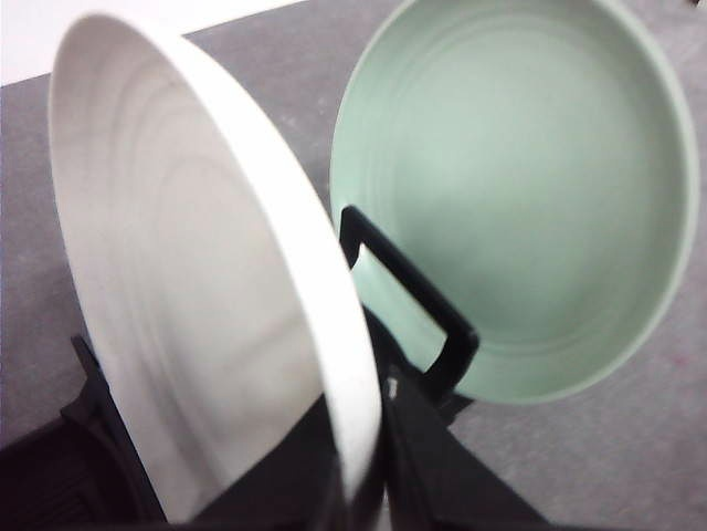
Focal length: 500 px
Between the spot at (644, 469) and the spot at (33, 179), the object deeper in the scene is the spot at (33, 179).
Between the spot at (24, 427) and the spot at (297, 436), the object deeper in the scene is the spot at (24, 427).
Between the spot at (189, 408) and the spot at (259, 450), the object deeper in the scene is the spot at (189, 408).
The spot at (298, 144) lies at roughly 42.7 centimetres from the camera.
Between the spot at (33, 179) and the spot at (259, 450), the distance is 32.4 centimetres.
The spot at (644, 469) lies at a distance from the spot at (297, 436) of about 26.0 centimetres.
